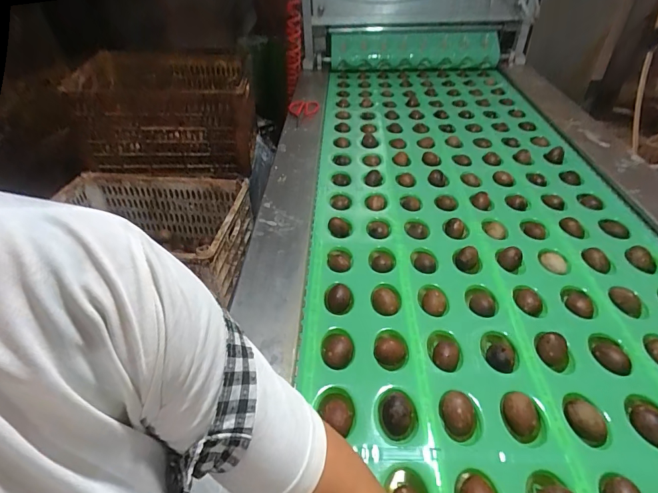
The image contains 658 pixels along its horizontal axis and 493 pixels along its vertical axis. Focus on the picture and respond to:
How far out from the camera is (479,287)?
69.1 cm

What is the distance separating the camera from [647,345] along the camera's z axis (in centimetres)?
58.2

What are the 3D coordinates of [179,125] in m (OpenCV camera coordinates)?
(-0.407, -0.329, 1.043)

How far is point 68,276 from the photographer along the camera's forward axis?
0.18m

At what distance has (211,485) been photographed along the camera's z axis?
39.5cm

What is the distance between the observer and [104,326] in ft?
0.62

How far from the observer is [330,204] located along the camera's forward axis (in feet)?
3.04

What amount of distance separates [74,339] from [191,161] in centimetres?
101.2

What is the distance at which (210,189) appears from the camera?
3.342ft

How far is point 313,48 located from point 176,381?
185.9 centimetres

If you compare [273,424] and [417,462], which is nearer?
[273,424]

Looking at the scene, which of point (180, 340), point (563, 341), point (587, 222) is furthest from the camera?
point (587, 222)

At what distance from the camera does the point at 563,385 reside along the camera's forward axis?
0.54 metres

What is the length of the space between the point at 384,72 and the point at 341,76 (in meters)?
0.21

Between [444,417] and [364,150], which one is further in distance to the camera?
[364,150]

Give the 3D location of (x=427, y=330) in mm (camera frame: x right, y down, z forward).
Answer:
(158, 134, 616)

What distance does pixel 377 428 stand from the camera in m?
0.50

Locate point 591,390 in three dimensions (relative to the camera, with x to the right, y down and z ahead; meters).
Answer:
(0.364, 0.200, 0.533)

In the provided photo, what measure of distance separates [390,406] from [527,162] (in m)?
0.86

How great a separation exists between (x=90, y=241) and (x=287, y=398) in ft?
0.57

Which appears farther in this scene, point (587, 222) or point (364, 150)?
point (364, 150)

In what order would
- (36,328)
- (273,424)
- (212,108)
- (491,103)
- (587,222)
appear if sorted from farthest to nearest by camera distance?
(491,103), (212,108), (587,222), (273,424), (36,328)

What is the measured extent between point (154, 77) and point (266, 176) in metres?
0.47
